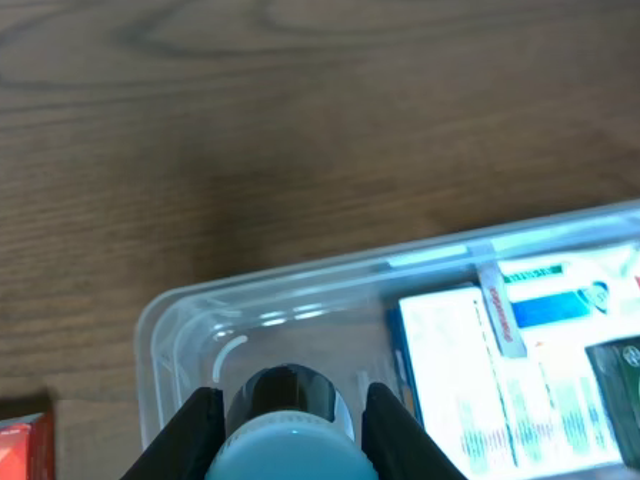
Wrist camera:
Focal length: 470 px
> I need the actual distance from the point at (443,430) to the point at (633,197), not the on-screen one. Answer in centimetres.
Approx. 21.9 centimetres.
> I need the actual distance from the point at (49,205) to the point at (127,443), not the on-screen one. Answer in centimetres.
Approx. 15.4 centimetres.
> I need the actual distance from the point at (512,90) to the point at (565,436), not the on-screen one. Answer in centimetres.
Approx. 23.3 centimetres.
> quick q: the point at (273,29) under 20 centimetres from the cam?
No.
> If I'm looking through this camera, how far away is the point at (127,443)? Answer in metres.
Approx. 0.249 metres.
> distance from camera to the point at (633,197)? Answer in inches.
Approx. 13.2 inches.
